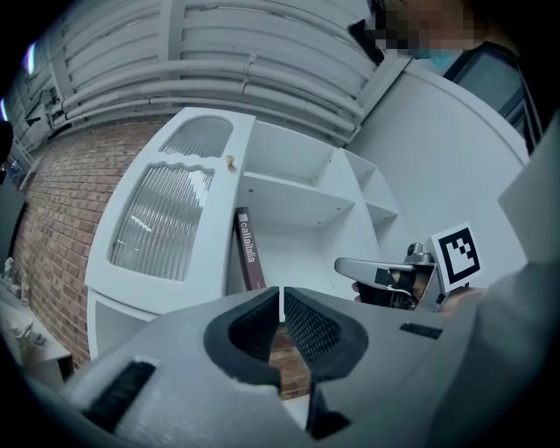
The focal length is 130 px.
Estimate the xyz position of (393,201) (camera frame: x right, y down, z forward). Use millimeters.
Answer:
(546, -104, 515)

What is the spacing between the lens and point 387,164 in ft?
2.766

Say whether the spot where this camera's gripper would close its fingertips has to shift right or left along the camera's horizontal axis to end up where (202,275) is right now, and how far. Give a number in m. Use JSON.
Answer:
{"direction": "left", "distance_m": 0.131}

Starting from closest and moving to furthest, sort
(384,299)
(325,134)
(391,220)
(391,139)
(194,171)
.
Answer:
1. (384,299)
2. (194,171)
3. (391,220)
4. (391,139)
5. (325,134)

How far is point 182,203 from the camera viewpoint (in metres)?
0.229

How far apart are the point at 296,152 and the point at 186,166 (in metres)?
0.483

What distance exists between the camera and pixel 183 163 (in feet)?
0.831

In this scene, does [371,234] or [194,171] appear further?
[371,234]

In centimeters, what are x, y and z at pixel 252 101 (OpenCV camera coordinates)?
(-21.3, -95.7, 80.9)

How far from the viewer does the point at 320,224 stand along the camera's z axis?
1.871 ft

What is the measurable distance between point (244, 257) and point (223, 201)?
0.419ft

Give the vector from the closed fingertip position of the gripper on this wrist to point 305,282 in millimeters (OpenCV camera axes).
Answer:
(95, 179, 379)

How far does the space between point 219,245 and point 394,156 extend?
1.283 meters

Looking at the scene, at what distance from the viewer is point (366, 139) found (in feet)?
3.412

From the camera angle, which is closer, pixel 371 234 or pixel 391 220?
pixel 371 234

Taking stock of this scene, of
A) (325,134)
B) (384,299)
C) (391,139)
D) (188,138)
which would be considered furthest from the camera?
(325,134)

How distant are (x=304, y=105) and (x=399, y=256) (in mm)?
1160

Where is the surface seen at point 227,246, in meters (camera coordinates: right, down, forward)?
(-0.091, 0.040, 0.222)

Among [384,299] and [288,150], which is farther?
[288,150]

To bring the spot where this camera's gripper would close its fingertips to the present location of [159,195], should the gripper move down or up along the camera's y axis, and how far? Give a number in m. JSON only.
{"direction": "up", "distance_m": 0.112}

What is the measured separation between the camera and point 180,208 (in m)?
0.223

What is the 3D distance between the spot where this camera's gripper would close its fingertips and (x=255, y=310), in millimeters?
41

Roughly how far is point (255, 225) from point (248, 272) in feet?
0.887

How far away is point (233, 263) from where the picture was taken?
43.3 centimetres

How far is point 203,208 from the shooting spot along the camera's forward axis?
0.230 metres

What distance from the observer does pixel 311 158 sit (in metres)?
0.609

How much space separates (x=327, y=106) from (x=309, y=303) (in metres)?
1.683
